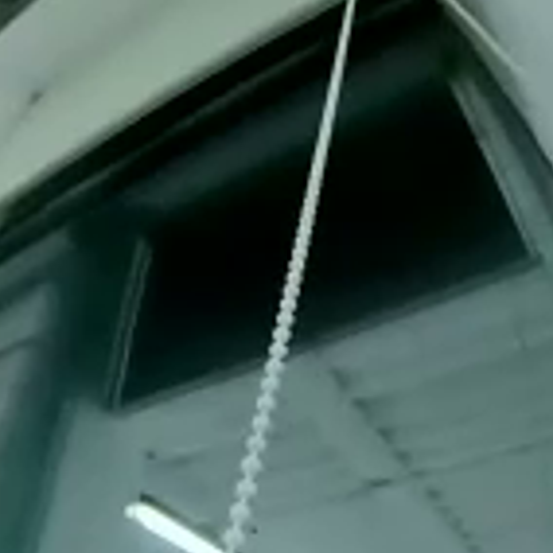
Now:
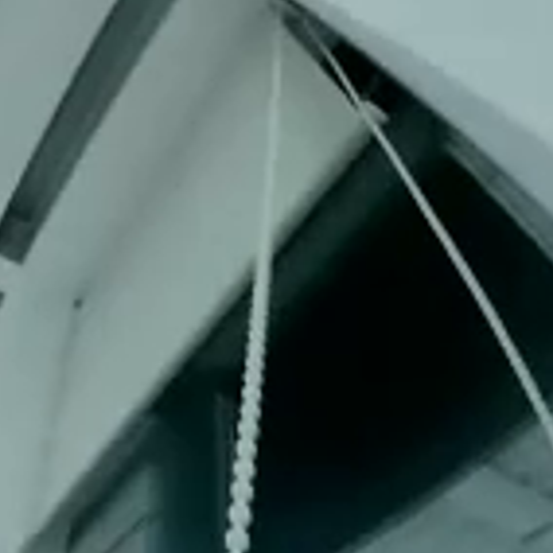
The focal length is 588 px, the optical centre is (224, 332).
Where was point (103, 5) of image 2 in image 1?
out of view
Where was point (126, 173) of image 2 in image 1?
out of view
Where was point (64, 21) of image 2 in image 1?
out of view
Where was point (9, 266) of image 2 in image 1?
out of view
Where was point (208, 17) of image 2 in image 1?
out of view
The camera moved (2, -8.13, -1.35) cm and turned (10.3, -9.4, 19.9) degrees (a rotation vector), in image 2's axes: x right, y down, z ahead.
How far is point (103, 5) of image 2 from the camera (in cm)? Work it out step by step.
Same point in image 1: out of view, so can't triangulate
Estimated depth ≈ 100.5 cm
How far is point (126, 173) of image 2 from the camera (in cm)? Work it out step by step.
Same point in image 1: out of view, so can't triangulate
Estimated depth ≈ 110.6 cm
